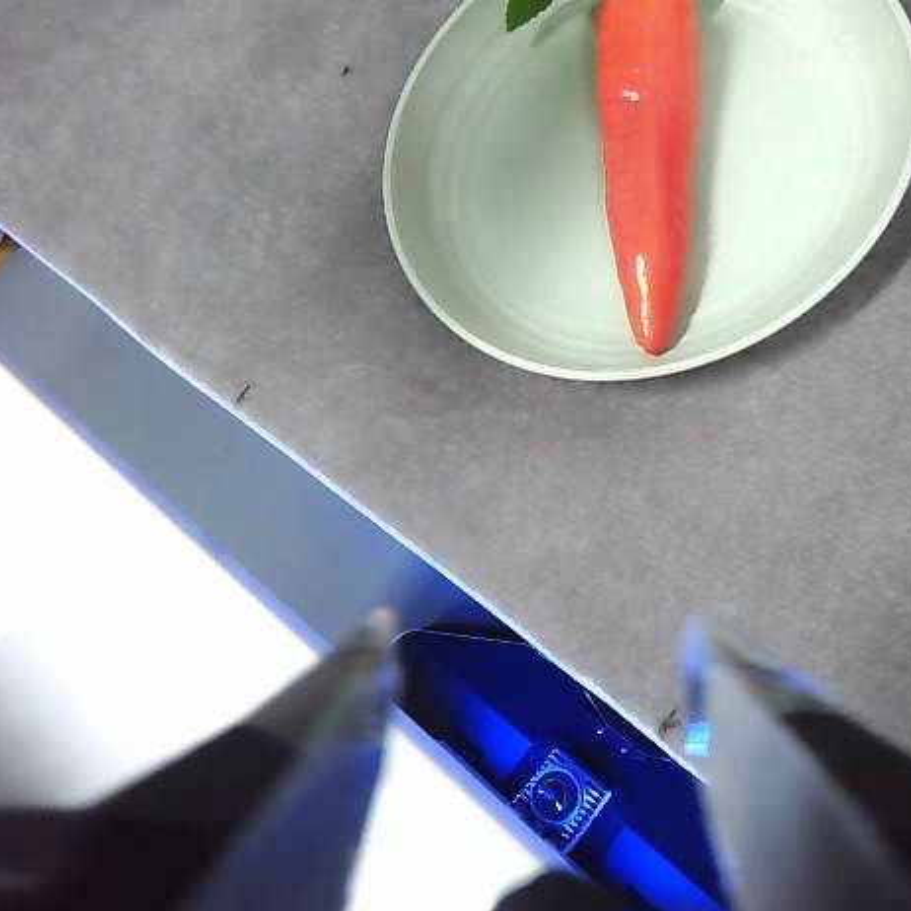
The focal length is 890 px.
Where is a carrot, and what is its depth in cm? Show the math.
Location: (649, 40)
Edges: (606, 177), (691, 177)
Span in the image = 691 − 606 = 85 px
Actual span ≈ 3.1 cm
Depth = focal length × actual span ÷ span in the image = 890 × 3.1 ÷ 85 = 32.5 cm
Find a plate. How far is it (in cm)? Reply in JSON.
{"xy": [811, 83], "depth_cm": 33.2}
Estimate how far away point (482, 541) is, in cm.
32.2
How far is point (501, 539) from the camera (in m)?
0.320
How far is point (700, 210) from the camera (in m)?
0.333
